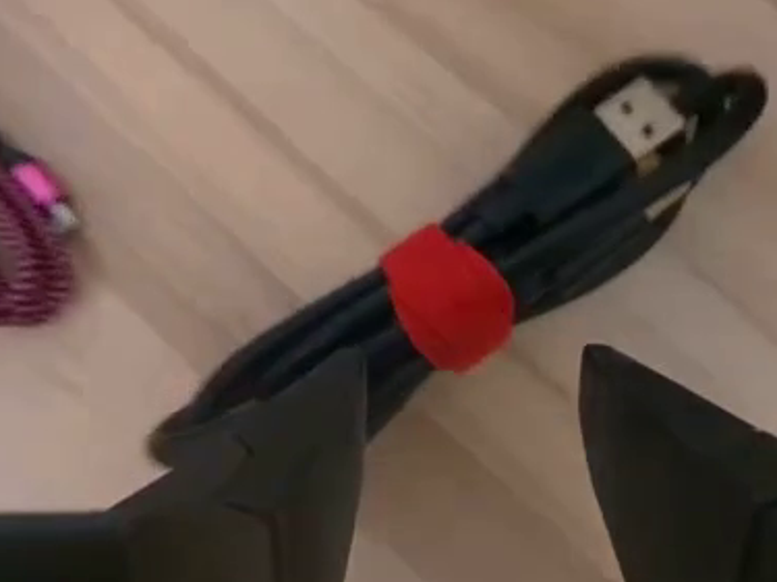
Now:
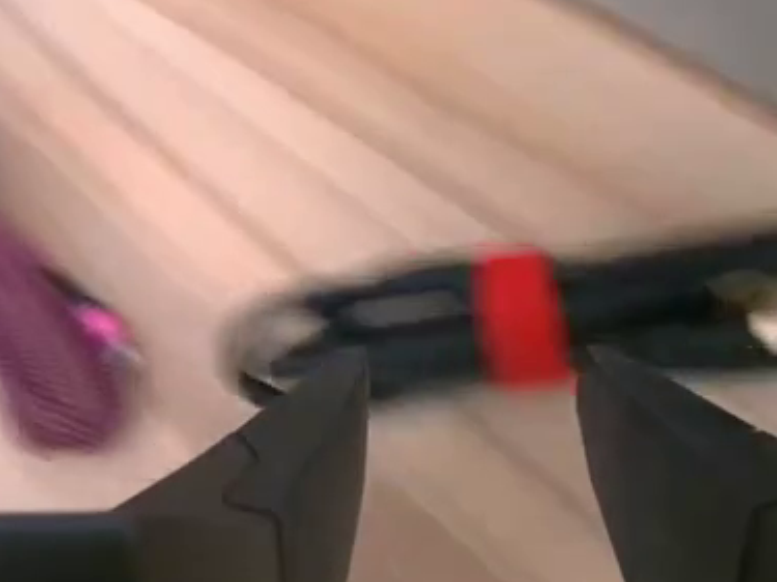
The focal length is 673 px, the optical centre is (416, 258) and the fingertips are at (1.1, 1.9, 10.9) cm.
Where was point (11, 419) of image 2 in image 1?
out of view
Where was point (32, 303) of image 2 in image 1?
out of view
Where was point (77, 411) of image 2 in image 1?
[13, 282]
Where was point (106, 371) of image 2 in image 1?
[44, 236]
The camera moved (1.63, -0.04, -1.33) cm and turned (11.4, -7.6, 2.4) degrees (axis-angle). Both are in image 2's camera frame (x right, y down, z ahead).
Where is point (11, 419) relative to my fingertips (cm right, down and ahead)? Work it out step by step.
Match in image 1: out of view, so can't triangulate
Depth ≈ 16.9 cm
Right of the camera = (x - centre x) * depth / focal length = (11 - 416) * 16.9 / 673 = -10.2 cm
Down from the camera = (y - centre y) * depth / focal length = (419 - 258) * 16.9 / 673 = 4.0 cm
Offset = (right, down, depth) - fingertips = (-10.2, 4.0, 16.9) - (1.1, 1.9, 10.9) = (-11.3, 2.1, 6.0) cm
Between the fingers? no
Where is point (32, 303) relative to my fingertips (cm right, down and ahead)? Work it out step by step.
Match in image 1: out of view, so can't triangulate
Depth ≈ 17.8 cm
Right of the camera = (x - centre x) * depth / focal length = (32 - 416) * 17.8 / 673 = -10.2 cm
Down from the camera = (y - centre y) * depth / focal length = (303 - 258) * 17.8 / 673 = 1.2 cm
Offset = (right, down, depth) - fingertips = (-10.2, 1.2, 17.8) - (1.1, 1.9, 10.9) = (-11.3, -0.7, 6.9) cm
Between the fingers? no
